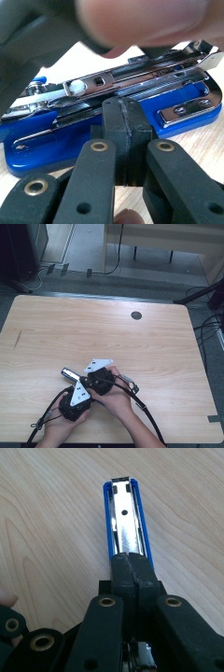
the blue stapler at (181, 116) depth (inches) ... 5
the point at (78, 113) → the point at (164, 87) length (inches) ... 2
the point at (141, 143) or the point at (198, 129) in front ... point at (141, 143)
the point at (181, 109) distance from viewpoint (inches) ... 5
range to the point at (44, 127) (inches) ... 4
